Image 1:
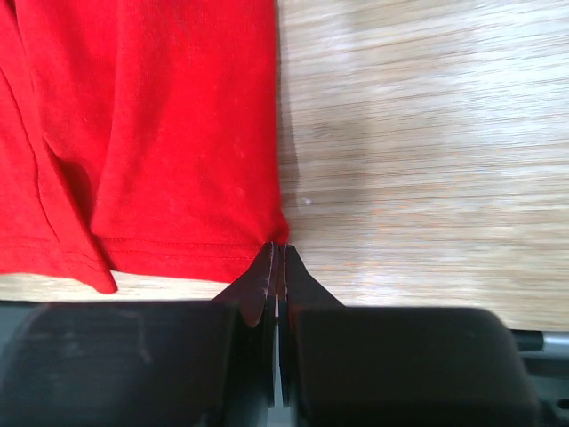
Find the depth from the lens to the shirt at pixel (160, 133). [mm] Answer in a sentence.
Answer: The shirt at pixel (160, 133) lies at roughly 145 mm from the camera.
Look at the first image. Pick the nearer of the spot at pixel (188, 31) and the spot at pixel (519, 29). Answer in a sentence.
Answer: Between the spot at pixel (519, 29) and the spot at pixel (188, 31), the nearer to the camera turns out to be the spot at pixel (519, 29).
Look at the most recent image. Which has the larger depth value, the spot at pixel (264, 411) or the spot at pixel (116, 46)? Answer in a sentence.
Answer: Measured from the camera, the farther of the spot at pixel (264, 411) and the spot at pixel (116, 46) is the spot at pixel (116, 46).
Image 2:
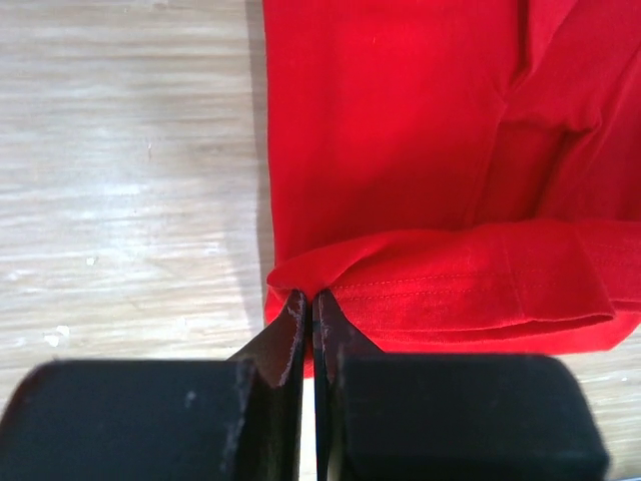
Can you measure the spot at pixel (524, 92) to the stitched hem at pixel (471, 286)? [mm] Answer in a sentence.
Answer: Measured point to point, the spot at pixel (524, 92) and the stitched hem at pixel (471, 286) are 98 mm apart.
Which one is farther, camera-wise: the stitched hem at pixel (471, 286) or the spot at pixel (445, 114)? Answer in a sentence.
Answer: Of the stitched hem at pixel (471, 286) and the spot at pixel (445, 114), the one sitting further away is the spot at pixel (445, 114).
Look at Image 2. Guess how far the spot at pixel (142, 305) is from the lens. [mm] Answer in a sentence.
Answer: The spot at pixel (142, 305) has a depth from the camera of 224 mm.
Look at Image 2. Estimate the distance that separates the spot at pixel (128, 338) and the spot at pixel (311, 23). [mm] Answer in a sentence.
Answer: The real-world distance between the spot at pixel (128, 338) and the spot at pixel (311, 23) is approximately 198 mm.
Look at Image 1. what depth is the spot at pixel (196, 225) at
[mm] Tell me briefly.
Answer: The depth of the spot at pixel (196, 225) is 160 mm.
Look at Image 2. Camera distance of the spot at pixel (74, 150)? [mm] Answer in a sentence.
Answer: The range from the camera to the spot at pixel (74, 150) is 178 mm.
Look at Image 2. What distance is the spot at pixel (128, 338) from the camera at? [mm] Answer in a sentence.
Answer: From where the picture was taken, the spot at pixel (128, 338) is about 233 mm away.
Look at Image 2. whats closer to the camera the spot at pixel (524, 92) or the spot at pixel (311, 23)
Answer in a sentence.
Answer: Checking the spot at pixel (524, 92) against the spot at pixel (311, 23), the one with less depth is the spot at pixel (311, 23).
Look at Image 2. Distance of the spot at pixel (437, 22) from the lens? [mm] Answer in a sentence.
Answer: The picture puts the spot at pixel (437, 22) at a depth of 164 mm.
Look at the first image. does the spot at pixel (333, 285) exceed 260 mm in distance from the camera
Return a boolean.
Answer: False
